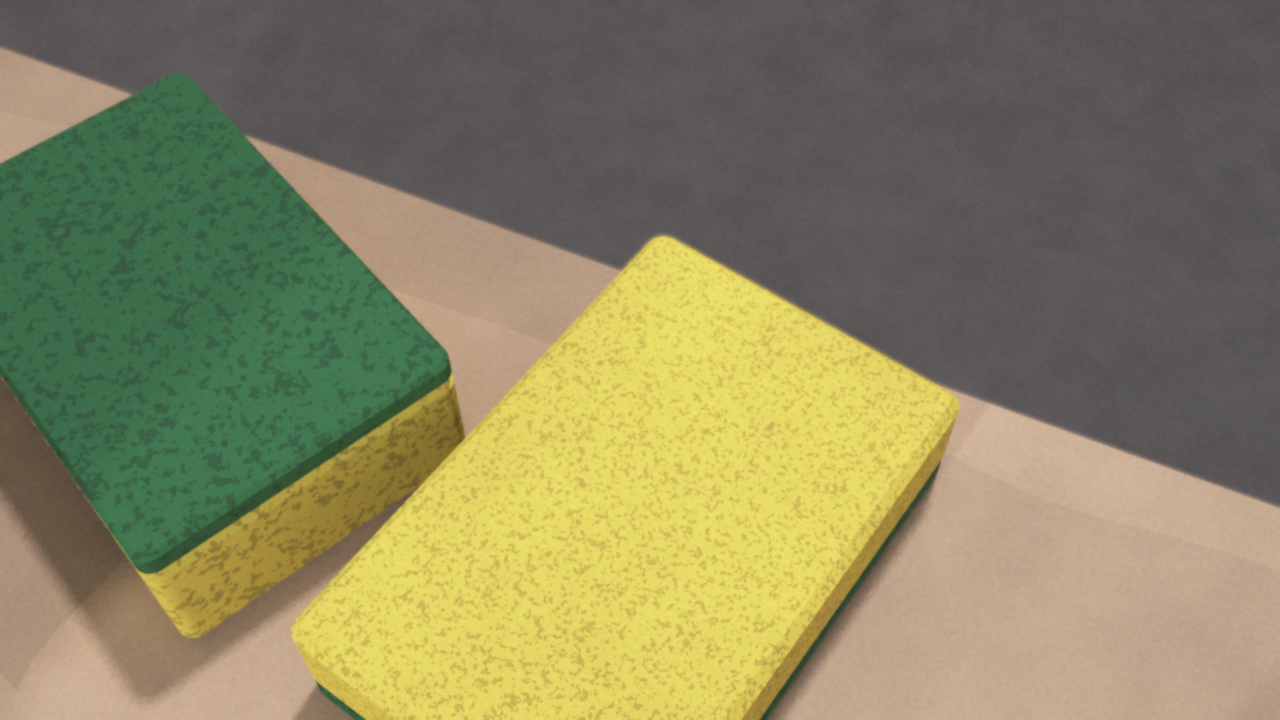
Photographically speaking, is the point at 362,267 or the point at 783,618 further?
the point at 362,267

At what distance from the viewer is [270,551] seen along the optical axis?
0.817 ft

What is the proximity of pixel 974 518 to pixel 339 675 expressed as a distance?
12.4cm

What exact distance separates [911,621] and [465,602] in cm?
8.4

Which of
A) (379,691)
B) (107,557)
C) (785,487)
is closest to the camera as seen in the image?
(379,691)

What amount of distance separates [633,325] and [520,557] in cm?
5.2

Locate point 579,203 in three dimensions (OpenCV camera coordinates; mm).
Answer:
(-61, -159, 1396)

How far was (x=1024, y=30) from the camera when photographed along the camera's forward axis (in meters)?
1.539

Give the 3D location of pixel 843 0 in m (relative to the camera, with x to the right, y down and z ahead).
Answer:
(0.232, -0.410, 1.569)

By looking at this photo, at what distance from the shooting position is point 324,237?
0.265m

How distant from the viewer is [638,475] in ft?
0.798

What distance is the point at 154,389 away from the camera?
0.804 ft

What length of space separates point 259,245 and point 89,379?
4.0cm

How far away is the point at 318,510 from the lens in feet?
0.823

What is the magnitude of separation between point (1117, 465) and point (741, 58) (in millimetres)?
1291

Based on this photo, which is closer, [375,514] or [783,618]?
[783,618]

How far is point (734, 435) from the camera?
24.8 centimetres

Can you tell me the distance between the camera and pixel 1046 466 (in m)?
0.274

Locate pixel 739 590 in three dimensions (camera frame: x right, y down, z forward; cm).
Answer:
(1.7, 3.9, 23.0)

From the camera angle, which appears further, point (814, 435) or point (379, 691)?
point (814, 435)

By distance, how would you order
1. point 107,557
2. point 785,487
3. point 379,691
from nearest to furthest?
point 379,691 < point 785,487 < point 107,557

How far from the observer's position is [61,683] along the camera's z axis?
24.9 cm

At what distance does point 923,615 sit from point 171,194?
16.7 centimetres
